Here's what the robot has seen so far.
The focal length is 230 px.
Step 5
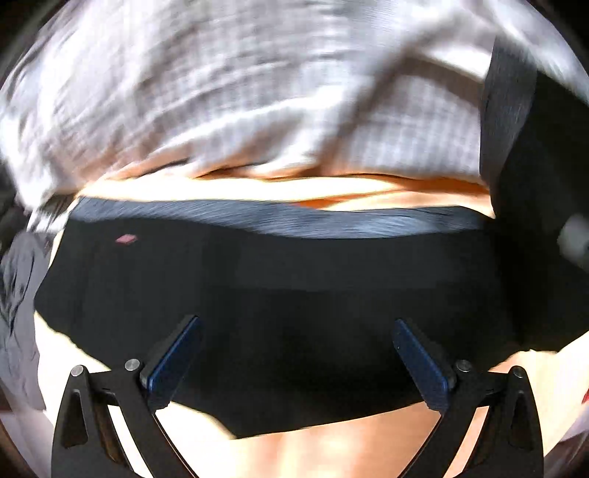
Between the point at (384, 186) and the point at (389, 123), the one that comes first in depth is the point at (389, 123).
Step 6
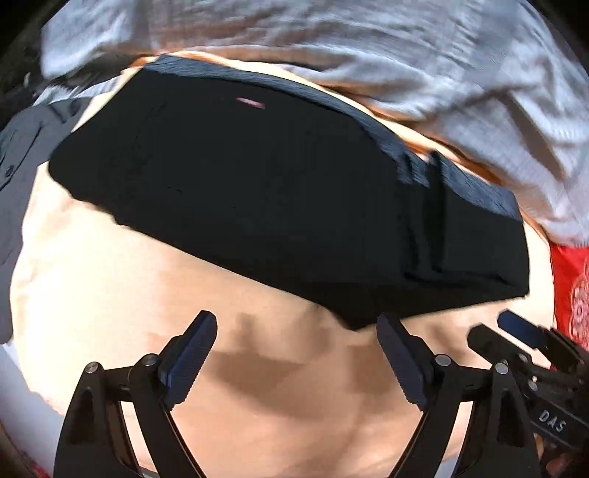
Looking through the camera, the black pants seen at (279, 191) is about 0.171 m away.
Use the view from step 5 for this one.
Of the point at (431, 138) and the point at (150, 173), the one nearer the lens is the point at (431, 138).
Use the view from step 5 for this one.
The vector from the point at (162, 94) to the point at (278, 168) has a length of 0.149 m.
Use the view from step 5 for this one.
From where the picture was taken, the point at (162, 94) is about 0.156 m away.
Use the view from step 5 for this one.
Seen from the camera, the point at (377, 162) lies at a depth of 0.199 m.
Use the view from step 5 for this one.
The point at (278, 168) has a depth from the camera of 0.217 m.
